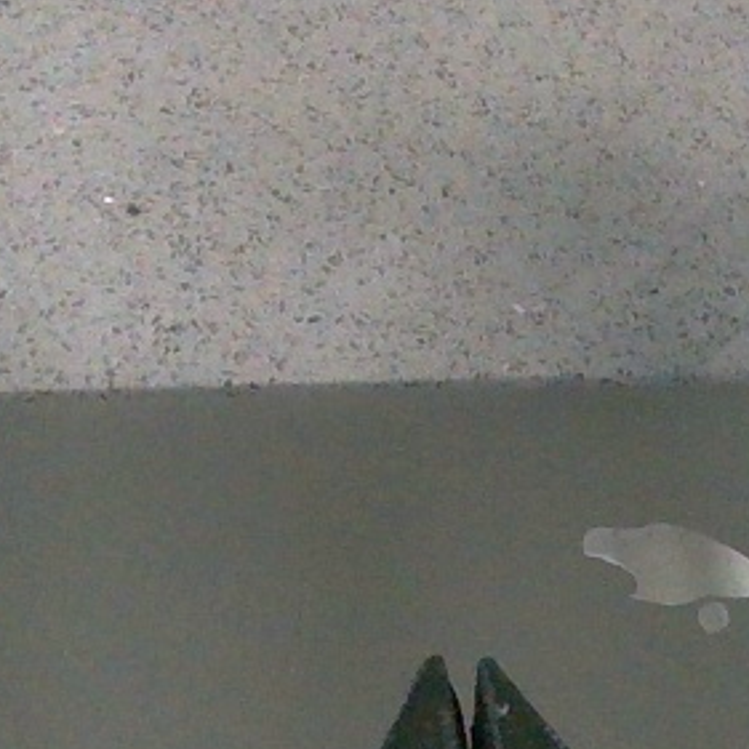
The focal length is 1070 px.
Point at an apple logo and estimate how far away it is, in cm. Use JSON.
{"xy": [681, 566], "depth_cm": 28.5}
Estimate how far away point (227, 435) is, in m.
0.266
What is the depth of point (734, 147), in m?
0.358
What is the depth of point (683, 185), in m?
0.346
